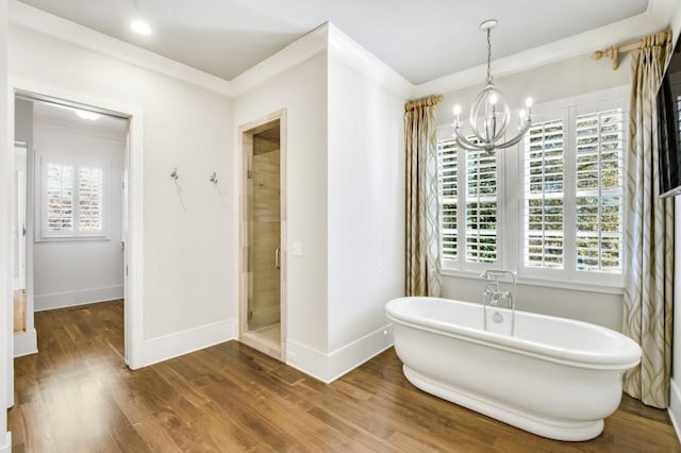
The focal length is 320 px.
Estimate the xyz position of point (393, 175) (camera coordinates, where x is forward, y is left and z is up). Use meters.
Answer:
(3.56, -0.58, 0.55)

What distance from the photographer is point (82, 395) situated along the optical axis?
96.9 inches

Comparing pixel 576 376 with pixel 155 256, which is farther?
pixel 155 256

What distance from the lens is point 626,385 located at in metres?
2.50

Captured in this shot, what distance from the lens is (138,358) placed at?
291 cm

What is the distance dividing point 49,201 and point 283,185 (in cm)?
424

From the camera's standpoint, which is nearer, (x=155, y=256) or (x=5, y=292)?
(x=5, y=292)

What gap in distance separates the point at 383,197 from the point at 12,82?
3.09 meters

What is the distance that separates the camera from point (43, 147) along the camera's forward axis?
4781 mm

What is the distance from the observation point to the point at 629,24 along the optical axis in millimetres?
2451

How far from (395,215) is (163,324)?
2.59 m

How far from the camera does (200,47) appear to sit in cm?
288

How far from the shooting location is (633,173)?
2.45 meters

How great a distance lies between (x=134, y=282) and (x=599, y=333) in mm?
3723

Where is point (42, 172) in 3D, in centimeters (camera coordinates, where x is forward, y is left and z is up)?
(478, 439, 79)

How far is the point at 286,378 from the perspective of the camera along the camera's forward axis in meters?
2.77

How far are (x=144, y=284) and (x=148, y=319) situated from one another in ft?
1.09

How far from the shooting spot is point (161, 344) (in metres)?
3.08

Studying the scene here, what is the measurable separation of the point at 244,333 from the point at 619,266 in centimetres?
354

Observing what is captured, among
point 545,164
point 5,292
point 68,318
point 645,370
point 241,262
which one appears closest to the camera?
point 5,292

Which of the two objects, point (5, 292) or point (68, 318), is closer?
point (5, 292)

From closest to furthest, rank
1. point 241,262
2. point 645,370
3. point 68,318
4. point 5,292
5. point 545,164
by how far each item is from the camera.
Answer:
point 5,292 → point 645,370 → point 545,164 → point 241,262 → point 68,318

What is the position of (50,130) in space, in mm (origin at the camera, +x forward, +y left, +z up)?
(4828, 4313, 1432)
